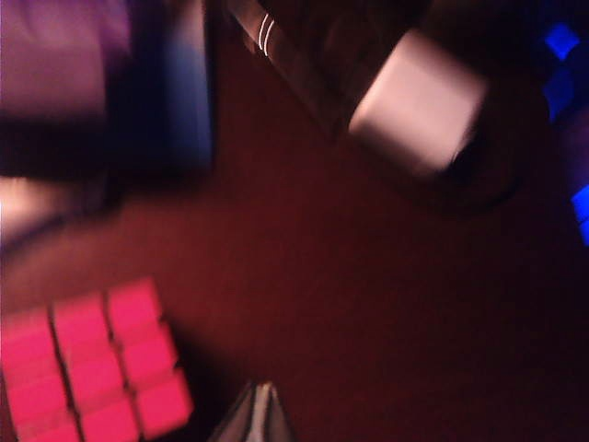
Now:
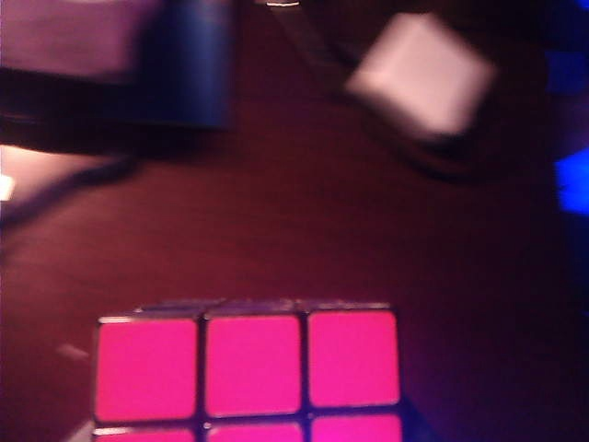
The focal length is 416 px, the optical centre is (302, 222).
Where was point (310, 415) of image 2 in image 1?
moved
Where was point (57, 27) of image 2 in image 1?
[38, 49]
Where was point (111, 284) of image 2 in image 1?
hidden
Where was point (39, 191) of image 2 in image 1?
[14, 232]
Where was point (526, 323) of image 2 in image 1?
[559, 364]
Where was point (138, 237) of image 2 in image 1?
[126, 281]
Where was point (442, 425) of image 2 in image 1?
out of view
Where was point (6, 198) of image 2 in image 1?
out of view
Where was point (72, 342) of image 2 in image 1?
hidden
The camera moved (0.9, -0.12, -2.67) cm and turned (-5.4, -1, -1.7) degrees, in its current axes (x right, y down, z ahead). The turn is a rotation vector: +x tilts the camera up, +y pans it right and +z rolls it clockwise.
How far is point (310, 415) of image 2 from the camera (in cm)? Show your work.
In image 1: it moved, so can't triangulate
Depth by eye ~ 7.7 cm
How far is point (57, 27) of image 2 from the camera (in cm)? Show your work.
In image 1: (38, 49)
Lens distortion: small
With the camera's turn undone = (38, 49) rotated by (5.4, 1, 1.7) degrees = (42, -5)
Shift in y = -5 - 27 = -32 px
Pixels from centre = -5 - 222 = -227 px
Depth = (focal length * move down - pixels from centre * move ahead) / shift = (416 * (-0.12) - (-227) * (-2.67)) / (-32) = (-49.92 - 606.09) / (-32) = -656.01 / (-32) = 20.5 cm
